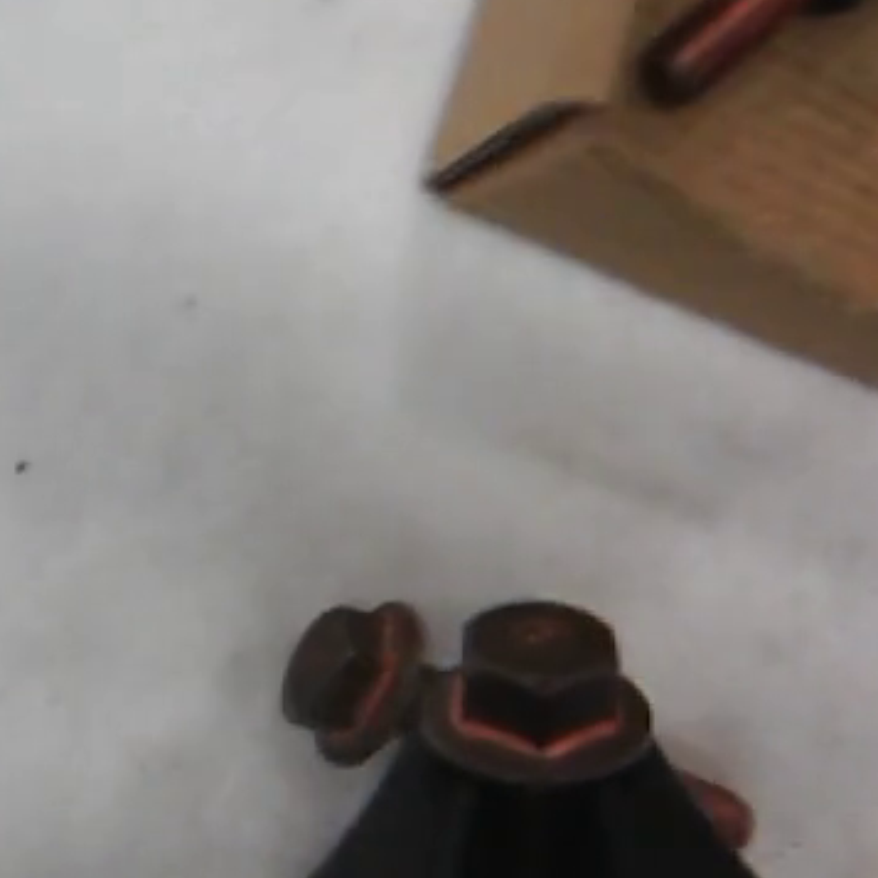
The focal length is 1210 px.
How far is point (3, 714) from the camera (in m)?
0.14
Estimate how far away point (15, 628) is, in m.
0.14
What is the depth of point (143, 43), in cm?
13.8
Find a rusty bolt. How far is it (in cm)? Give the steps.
Pixel: (350, 687)
Endpoints: (352, 608), (352, 763)
Size in the image = 763 − 608 = 155 px
True size ≈ 1.8 cm
Distance = focal length × true size ÷ size in the image = 1210 × 1.8 ÷ 155 = 14.1 cm
